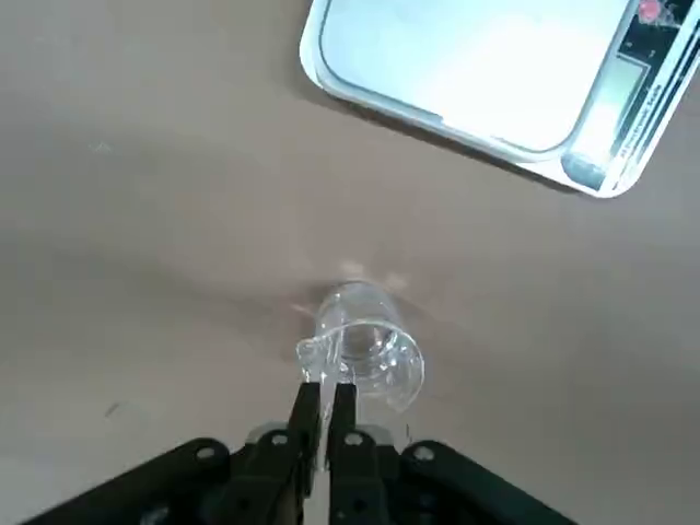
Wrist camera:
1. Depth of point (604, 241) from the viewer?
10.7 inches
2. Range to point (217, 96)?
9.5 inches
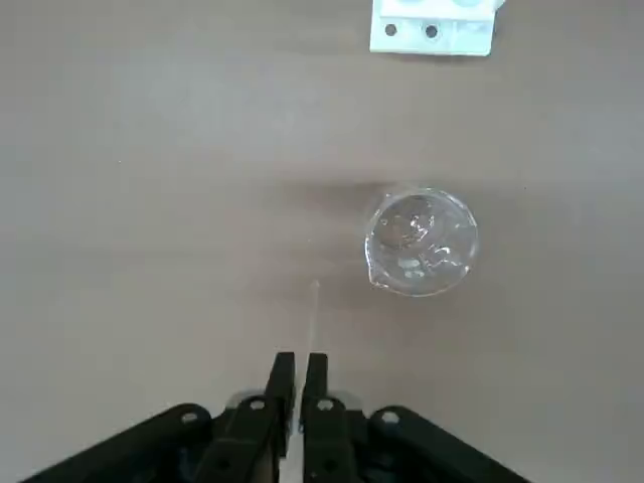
3. Depth of point (405, 154) from the viewer?
13.8 inches
4. Range to point (96, 318)?
15.8 inches
